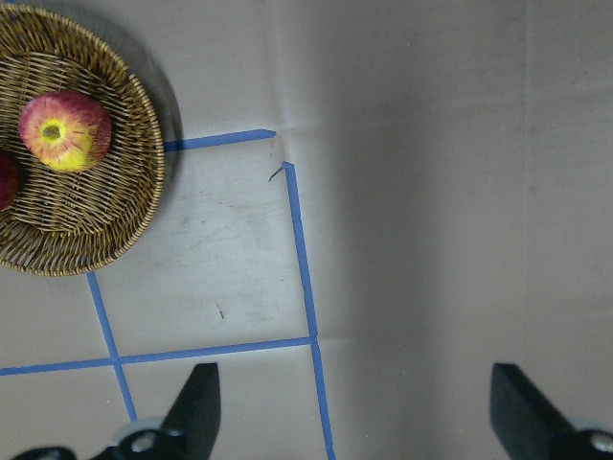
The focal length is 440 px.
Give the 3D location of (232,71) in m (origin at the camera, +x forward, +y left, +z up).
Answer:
(0.428, 0.074, 0.154)

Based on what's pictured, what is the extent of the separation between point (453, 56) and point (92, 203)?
38.9 cm

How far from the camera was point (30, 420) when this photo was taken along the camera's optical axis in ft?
1.82

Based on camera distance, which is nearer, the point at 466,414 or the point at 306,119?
the point at 306,119

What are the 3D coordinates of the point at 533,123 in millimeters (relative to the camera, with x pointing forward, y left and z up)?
(434, -219, 106)

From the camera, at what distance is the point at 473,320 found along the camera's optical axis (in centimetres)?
49.8

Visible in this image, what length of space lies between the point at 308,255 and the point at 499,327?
23.0cm

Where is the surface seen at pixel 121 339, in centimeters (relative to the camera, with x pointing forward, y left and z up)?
(51.6, 21.9, -12.6)

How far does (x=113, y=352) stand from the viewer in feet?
1.71

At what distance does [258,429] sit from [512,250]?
0.37 metres

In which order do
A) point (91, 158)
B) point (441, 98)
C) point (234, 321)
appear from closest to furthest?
point (91, 158)
point (441, 98)
point (234, 321)

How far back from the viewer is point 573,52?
0.41 m

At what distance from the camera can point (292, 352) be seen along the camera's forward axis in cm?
51.6

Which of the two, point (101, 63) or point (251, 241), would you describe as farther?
point (251, 241)

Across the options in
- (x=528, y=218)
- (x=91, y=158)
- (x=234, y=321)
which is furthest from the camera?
(x=234, y=321)

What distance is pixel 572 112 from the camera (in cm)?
43.1

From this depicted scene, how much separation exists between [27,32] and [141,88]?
0.395ft

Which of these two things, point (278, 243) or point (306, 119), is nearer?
point (306, 119)

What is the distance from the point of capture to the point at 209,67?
1.400ft

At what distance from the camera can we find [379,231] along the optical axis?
470mm

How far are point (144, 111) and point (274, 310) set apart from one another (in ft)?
0.81

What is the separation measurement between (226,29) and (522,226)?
1.168 feet

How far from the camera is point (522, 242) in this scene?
0.47 m
